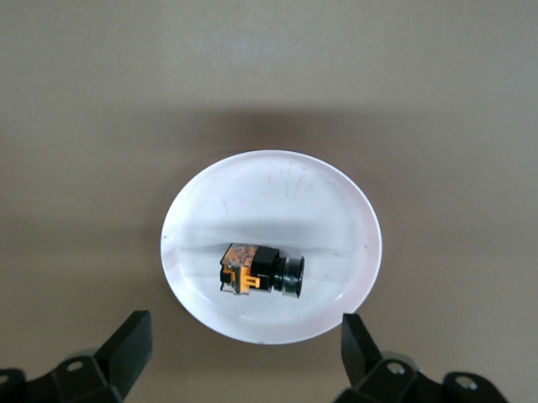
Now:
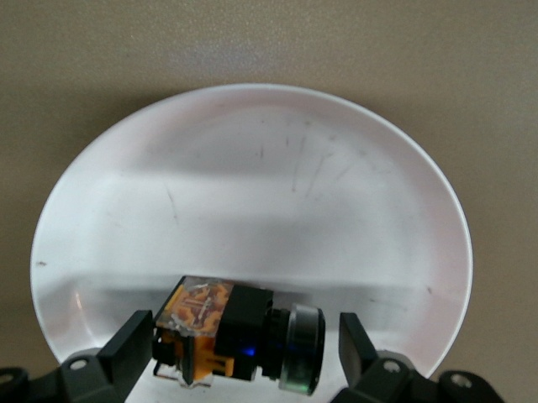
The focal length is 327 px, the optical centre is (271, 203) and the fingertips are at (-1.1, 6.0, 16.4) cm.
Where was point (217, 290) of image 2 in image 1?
[249, 249]
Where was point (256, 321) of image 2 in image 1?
[270, 261]
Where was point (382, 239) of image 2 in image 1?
[336, 219]
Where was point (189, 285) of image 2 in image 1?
[234, 247]
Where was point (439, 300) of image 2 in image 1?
[370, 252]
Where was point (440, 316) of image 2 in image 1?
[371, 260]
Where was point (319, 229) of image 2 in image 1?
[301, 215]
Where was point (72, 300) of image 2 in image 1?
[176, 255]
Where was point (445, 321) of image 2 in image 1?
[374, 262]
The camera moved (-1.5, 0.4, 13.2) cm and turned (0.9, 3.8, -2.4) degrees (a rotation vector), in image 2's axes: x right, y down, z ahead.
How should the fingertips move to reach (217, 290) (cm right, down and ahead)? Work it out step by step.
Match in image 1: (249, 249)
Lens distortion: small
Without the rotation = (249, 249) rotated by (-0.9, -3.8, 2.4) degrees = (225, 253)
Disparity in y = 253 - 290 = -37 px
Pixels from centre = 253 - 203 = 50 px
Depth = (focal length * move down - pixels from centre * move ahead) / disparity = (327 * 0.4 - 50 * 13.2) / (-37) = (130.8 - 660) / (-37) = -529.2 / (-37) = 14.3 cm
Right of the camera = (x - centre x) * depth / focal length = (217 - 271) * 14.3 / 327 = -2.4 cm
Down from the camera = (y - centre y) * depth / focal length = (290 - 203) * 14.3 / 327 = 3.8 cm
Offset = (right, down, depth) - fingertips = (-2.4, 3.8, 14.3) - (-1.1, 6.0, 16.4) = (-1.3, -2.2, -2.1) cm
If I closed now, would that point be between the fingertips? no
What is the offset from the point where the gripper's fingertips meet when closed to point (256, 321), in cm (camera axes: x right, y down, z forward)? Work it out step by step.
Match in image 1: (270, 261)
Lens distortion: small
Without the rotation = (270, 261) rotated by (-0.9, -3.8, 2.4) degrees = (246, 266)
Disparity in y = 266 - 321 = -55 px
Pixels from centre = 266 - 203 = 63 px
Depth = (focal length * move down - pixels from centre * move ahead) / disparity = (327 * 0.4 - 63 * 13.2) / (-55) = (130.8 - 831.6) / (-55) = -700.8 / (-55) = 12.7 cm
Right of the camera = (x - centre x) * depth / focal length = (256 - 271) * 12.7 / 327 = -0.6 cm
Down from the camera = (y - centre y) * depth / focal length = (321 - 203) * 12.7 / 327 = 4.6 cm
Offset = (right, down, depth) - fingertips = (-0.6, 4.6, 12.7) - (-1.1, 6.0, 16.4) = (0.5, -1.4, -3.7) cm
If I closed now, would that point be between the fingertips? maybe
